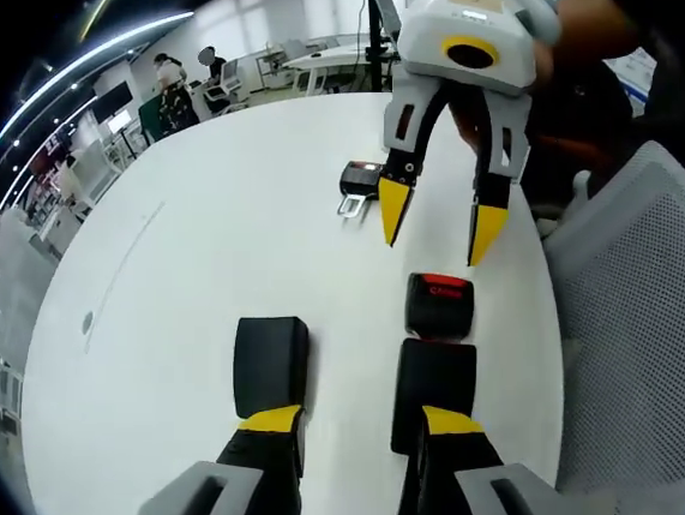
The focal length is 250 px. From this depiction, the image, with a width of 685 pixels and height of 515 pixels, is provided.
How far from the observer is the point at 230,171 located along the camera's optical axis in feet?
1.240

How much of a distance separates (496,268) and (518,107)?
0.146 m

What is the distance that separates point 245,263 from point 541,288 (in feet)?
0.968

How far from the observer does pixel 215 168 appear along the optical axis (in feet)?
1.310

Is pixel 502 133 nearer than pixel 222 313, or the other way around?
pixel 502 133

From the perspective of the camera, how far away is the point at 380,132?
0.382 m

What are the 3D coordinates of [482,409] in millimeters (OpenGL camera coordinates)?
(100, -107, -137)

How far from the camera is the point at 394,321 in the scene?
7.51 inches

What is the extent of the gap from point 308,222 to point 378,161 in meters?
0.138

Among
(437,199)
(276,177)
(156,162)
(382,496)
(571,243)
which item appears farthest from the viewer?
(156,162)

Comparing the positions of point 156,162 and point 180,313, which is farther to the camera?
point 156,162

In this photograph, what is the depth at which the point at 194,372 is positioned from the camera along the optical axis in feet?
0.603

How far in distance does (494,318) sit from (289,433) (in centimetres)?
17.9

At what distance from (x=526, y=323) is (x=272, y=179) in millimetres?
343

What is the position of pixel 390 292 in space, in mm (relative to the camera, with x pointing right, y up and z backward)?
(40, -29, -206)

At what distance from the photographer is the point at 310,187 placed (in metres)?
0.308

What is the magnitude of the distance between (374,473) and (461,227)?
23.3 centimetres

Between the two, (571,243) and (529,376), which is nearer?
(529,376)

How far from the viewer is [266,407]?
0.461ft

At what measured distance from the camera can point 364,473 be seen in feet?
0.409

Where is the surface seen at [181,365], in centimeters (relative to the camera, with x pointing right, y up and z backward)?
(-15.4, -9.7, -18.9)

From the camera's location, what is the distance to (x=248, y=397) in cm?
14.4

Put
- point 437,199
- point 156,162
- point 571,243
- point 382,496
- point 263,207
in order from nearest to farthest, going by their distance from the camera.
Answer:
point 382,496 → point 571,243 → point 437,199 → point 263,207 → point 156,162
